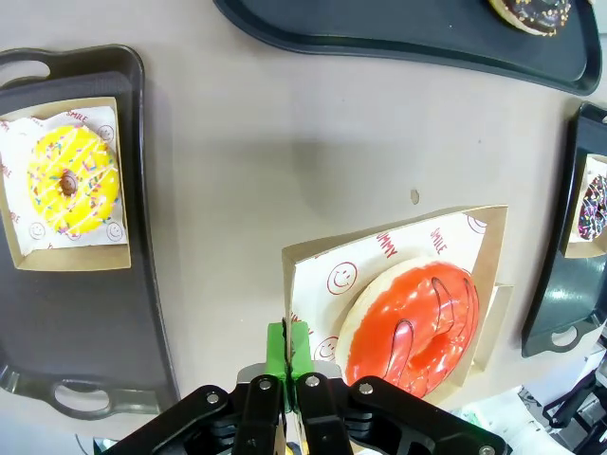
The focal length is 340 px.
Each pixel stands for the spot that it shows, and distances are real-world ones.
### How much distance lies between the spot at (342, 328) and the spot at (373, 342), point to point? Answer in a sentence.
I'd say 1.7 cm.

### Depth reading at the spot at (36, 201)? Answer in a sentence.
Its depth is about 23.4 cm.

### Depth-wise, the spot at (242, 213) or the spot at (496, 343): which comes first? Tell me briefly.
The spot at (242, 213), by the look of it.

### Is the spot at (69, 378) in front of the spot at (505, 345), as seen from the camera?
Yes.

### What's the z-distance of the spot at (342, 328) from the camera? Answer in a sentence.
I'd say 16.3 cm.

